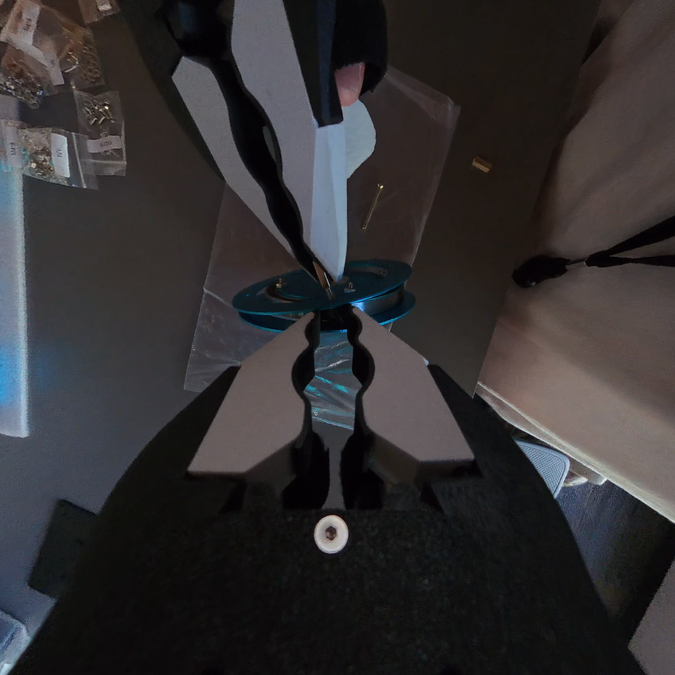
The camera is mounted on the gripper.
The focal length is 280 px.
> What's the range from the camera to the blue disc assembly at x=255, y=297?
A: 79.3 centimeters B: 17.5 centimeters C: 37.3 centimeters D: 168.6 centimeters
B
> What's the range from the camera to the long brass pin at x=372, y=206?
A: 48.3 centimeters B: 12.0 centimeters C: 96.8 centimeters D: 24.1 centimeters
D
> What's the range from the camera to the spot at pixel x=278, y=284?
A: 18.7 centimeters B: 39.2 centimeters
A
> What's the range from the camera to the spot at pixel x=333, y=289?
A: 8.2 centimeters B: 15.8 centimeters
B
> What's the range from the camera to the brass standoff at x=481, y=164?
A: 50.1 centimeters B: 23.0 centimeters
B
